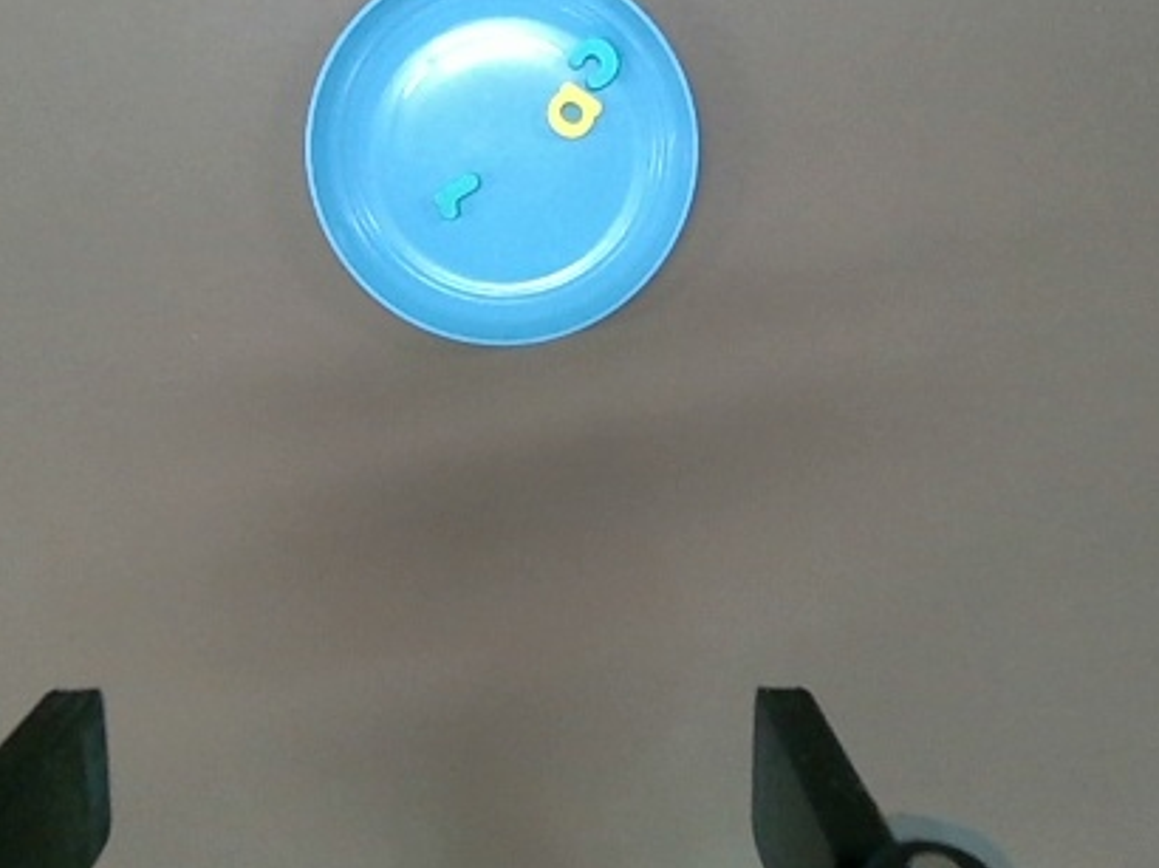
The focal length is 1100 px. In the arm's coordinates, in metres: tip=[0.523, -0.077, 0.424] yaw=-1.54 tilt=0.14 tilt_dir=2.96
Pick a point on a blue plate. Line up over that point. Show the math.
Blue plate: pixel (498, 156)
Where the gripper would land: (507, 234)
Gap right in the picture ≈ -0.004 m
Gap up in the picture ≈ 0.040 m
Picture right, in the arm's axes = (cos(yaw), sin(yaw)) = (cos(-1.54), sin(-1.54)) = (0.031, -1.000)
Picture up, in the arm's axes = (-sin(yaw), cos(yaw)) = (1.000, 0.031)
Move = gap right × picture right + gap up × picture up = -0.004 × (0.031, -1.000) + 0.040 × (1.000, 0.031) = (0.040, 0.005) m
New position = tip + move = (0.523, -0.077) + (0.040, 0.005) = (0.563, -0.072) m
Length of the move = √(0.040² + 0.005²) = 0.040 m
Lined up before the move (within 0.02 m)? 0.040 ≥ 0.02, so no
